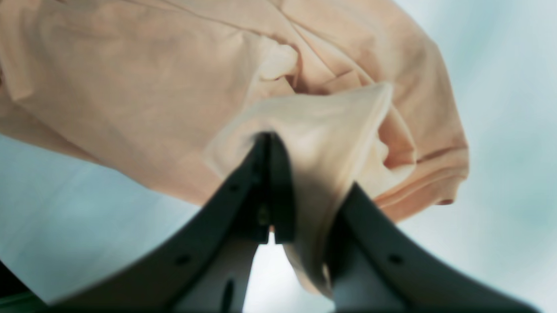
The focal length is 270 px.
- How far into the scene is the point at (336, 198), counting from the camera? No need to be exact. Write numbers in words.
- Three inches
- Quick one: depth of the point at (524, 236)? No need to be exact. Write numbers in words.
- Eight inches
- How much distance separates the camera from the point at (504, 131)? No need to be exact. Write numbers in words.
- Nine inches
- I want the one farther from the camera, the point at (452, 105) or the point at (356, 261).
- The point at (452, 105)
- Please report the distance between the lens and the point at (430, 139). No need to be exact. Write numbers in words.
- Eight inches
